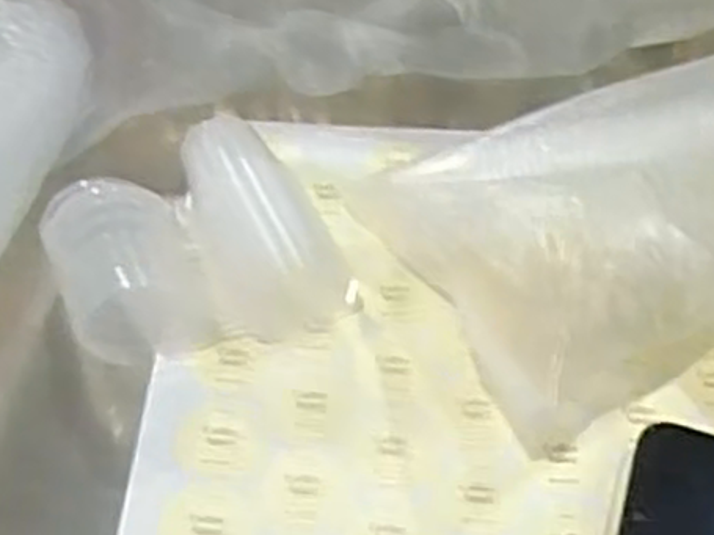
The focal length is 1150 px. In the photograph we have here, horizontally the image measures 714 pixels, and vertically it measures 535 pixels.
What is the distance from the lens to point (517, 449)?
0.363m

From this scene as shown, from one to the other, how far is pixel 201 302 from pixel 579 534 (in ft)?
0.480

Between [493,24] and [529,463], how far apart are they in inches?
7.88

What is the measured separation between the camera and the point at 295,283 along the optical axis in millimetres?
389

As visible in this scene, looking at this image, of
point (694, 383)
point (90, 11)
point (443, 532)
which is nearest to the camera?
point (443, 532)

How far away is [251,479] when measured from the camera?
35.4cm

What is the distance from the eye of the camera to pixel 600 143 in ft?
1.310

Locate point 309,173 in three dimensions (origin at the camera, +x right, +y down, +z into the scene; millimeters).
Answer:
(-18, -36, 436)

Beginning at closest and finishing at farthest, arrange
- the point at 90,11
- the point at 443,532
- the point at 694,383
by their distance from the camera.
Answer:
1. the point at 443,532
2. the point at 694,383
3. the point at 90,11

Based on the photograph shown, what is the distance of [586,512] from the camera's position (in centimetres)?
34.8

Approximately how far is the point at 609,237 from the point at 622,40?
0.463 feet

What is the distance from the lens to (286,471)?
1.168 ft

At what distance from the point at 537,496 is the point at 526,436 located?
20 millimetres

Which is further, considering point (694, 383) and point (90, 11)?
point (90, 11)

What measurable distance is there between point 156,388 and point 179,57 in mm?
139

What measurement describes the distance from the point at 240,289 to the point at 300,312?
0.072ft

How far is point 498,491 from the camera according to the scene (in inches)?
13.92

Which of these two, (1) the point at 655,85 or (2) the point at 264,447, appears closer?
(2) the point at 264,447

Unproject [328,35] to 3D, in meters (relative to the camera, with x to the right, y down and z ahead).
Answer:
(-0.011, -0.094, 0.460)

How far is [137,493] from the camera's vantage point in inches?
13.80

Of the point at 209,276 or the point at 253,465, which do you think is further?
the point at 209,276

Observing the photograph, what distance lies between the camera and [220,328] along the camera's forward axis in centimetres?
39.4

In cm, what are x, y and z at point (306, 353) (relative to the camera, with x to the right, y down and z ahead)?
(-1.7, 2.9, 39.0)
